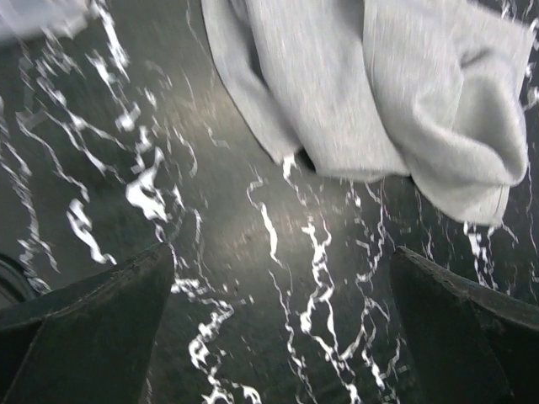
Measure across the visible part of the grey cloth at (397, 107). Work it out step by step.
Real span ≈ 26.7 cm
Edges: (232, 99), (523, 114)
Apparent span = √((523 - 232)² + (114 - 99)²) = 291 px
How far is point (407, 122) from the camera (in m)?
0.305
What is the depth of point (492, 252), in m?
0.431
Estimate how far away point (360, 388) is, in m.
0.400
